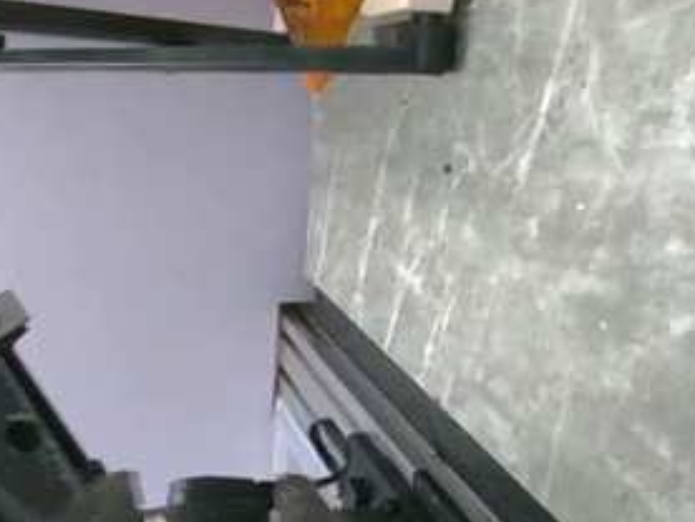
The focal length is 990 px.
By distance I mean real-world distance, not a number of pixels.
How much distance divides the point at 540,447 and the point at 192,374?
411 mm

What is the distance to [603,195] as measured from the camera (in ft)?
1.16

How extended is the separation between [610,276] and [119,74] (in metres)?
0.44

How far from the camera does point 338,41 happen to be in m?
0.53

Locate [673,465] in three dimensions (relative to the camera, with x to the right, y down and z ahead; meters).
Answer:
(0.101, 0.064, 0.314)

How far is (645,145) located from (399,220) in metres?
0.22

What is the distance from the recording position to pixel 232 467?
30.89 inches

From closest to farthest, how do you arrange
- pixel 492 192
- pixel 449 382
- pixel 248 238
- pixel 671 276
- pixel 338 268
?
pixel 671 276 → pixel 492 192 → pixel 449 382 → pixel 338 268 → pixel 248 238

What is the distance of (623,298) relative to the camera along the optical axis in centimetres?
34.1

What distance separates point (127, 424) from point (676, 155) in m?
0.53

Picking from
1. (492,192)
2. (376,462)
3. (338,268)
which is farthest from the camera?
(338,268)

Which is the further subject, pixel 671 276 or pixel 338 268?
pixel 338 268

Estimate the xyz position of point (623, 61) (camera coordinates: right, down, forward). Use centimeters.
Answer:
(9.0, -6.5, 34.5)

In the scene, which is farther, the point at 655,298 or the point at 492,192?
the point at 492,192

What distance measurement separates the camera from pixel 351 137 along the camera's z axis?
618 mm

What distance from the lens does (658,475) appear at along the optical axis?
12.63 inches

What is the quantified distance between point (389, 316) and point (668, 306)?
0.25m

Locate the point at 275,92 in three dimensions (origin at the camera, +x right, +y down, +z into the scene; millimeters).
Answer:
(-53, -119, 723)

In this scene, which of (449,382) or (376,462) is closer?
(449,382)

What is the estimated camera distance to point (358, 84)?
23.64 inches

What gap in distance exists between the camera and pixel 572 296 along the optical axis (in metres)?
0.37

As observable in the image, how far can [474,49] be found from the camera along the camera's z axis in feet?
1.48
